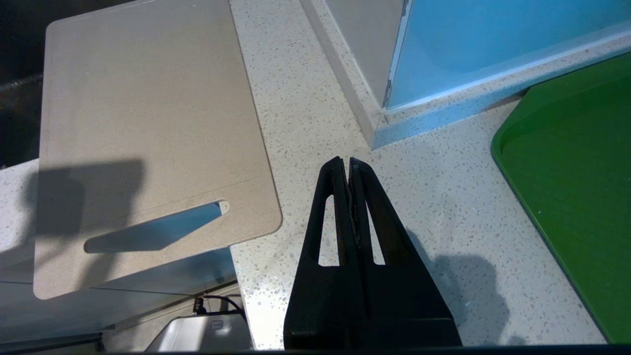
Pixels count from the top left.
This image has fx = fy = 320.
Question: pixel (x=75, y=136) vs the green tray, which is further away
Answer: Pixel (x=75, y=136), I'd say.

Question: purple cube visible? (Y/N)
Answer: N

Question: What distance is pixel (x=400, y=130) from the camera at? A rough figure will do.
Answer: Looks like 32 centimeters.

